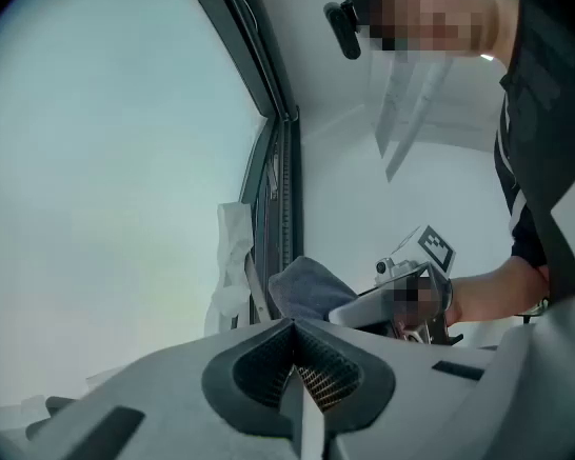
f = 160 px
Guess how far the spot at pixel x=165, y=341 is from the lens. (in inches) 8.6
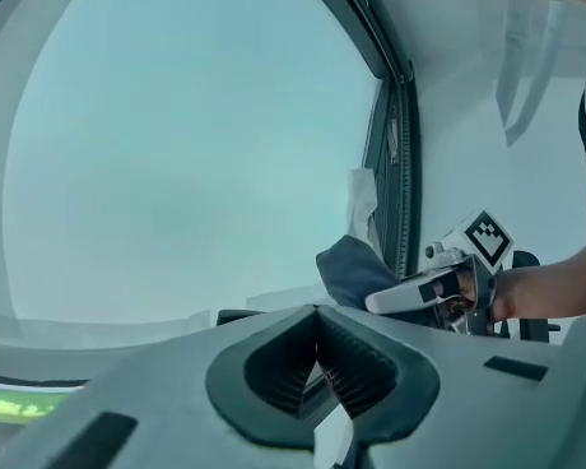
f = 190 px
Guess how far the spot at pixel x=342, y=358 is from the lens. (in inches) 3.4
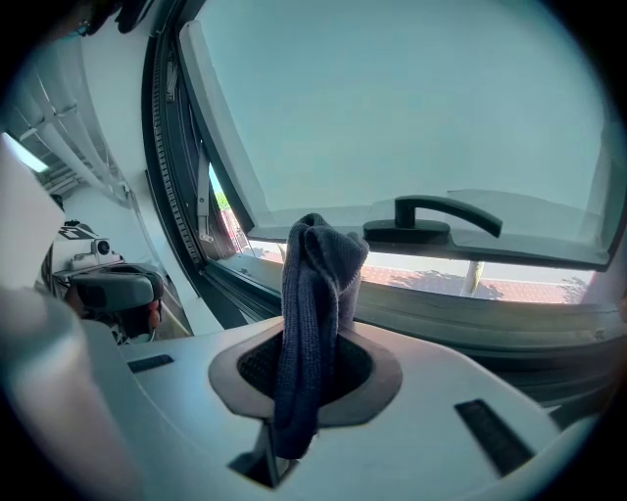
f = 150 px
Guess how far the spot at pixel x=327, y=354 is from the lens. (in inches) 2.9
